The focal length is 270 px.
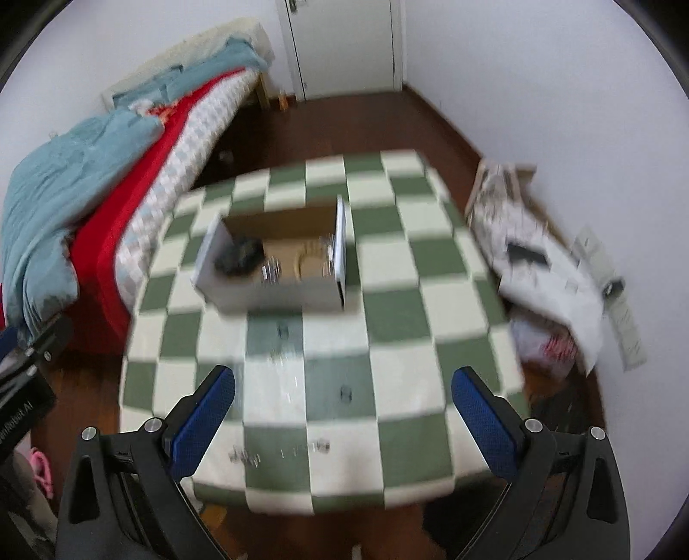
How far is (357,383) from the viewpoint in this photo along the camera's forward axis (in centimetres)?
27.8

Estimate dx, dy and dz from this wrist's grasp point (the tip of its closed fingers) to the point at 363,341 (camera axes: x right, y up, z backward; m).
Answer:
(0.022, -0.019, -0.173)

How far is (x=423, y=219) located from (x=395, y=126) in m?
1.398

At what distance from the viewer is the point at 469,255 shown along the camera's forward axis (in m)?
0.349

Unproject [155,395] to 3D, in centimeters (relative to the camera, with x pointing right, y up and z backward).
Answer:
(-26.0, -14.3, -28.1)

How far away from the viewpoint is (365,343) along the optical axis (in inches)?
11.83

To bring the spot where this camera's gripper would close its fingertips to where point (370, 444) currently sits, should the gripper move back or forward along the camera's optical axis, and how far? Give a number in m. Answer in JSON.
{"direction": "forward", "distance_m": 0.114}

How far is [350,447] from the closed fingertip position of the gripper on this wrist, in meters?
0.169

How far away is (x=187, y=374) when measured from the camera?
11.64 inches

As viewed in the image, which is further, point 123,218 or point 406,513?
point 406,513

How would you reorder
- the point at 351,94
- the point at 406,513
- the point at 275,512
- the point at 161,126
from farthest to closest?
1. the point at 351,94
2. the point at 161,126
3. the point at 406,513
4. the point at 275,512

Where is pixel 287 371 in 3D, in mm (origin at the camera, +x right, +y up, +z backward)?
(-64, -90, -292)

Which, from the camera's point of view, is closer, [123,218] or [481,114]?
[123,218]

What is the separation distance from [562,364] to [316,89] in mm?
2423

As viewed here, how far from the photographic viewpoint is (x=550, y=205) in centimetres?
68.7

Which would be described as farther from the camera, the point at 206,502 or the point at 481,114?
the point at 481,114

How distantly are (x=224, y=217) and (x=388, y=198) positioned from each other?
10.30 inches

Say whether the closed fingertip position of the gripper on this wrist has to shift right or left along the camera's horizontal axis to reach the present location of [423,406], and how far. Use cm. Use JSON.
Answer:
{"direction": "right", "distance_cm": 8.5}

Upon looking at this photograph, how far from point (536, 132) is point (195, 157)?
1159 millimetres

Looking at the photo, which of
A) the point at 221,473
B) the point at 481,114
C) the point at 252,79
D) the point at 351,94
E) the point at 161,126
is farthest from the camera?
the point at 351,94

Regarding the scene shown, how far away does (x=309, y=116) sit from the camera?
1.602 metres

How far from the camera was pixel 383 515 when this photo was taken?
503mm

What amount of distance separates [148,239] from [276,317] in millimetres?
395

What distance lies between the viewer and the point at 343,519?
1.661 feet

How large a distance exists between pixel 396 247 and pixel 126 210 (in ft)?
1.996

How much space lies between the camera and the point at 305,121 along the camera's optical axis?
1.550 metres

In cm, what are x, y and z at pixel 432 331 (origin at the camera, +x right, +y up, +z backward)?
(10.5, -4.6, -30.0)
